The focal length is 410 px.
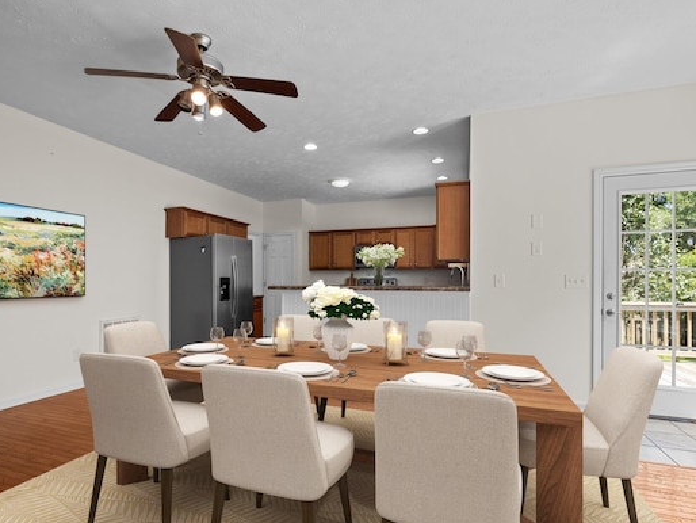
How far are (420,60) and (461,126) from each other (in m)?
1.31

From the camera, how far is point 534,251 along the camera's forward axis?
3608mm

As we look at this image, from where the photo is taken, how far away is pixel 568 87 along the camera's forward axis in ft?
10.9

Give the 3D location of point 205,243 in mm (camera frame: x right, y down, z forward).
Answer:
(-1768, -220, 4931)

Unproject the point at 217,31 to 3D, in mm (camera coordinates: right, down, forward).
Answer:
(-775, -1347, 2409)

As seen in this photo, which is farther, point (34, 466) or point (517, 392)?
point (34, 466)

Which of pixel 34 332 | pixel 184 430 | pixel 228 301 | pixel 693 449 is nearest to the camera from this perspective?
pixel 184 430

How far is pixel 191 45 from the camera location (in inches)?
76.3

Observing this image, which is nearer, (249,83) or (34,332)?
(249,83)

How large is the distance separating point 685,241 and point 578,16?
6.71ft

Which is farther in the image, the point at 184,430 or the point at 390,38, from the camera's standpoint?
the point at 390,38

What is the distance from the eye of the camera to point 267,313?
22.6 feet

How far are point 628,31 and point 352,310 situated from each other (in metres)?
2.35

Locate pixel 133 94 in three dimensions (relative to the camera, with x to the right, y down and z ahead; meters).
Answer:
(-1.68, -1.30, 3.12)

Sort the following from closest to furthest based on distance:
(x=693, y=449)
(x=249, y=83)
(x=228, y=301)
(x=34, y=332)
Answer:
(x=249, y=83), (x=693, y=449), (x=34, y=332), (x=228, y=301)

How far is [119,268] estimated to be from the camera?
14.2 feet

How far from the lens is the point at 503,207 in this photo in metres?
3.69

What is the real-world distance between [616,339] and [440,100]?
93.8 inches

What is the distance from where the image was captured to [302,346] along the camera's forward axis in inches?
96.8

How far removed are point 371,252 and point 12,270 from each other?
3.40 meters

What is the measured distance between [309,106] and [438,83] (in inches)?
41.0

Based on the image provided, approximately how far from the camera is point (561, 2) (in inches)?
90.7

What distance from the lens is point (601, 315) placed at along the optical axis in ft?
11.3
